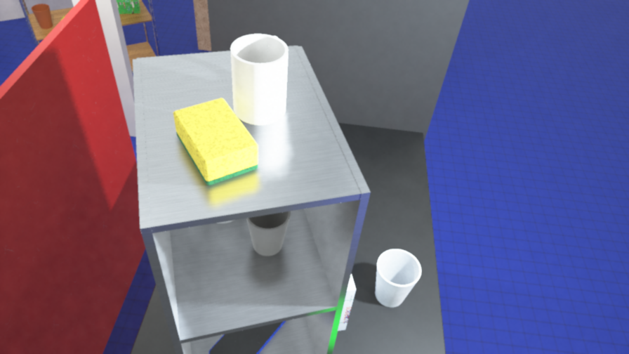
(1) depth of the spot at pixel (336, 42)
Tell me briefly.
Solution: Maybe 1264 mm.
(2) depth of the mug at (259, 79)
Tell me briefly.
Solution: Maybe 574 mm.
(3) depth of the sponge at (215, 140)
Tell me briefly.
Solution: Maybe 542 mm.
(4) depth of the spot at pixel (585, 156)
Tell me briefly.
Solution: Maybe 2457 mm.
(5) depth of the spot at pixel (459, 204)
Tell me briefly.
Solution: Maybe 2162 mm.
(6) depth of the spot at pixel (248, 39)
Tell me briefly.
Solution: Maybe 603 mm.
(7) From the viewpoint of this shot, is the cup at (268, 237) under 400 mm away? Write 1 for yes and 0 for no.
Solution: 0
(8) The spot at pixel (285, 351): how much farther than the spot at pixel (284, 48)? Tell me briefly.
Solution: Roughly 350 mm farther from the camera.
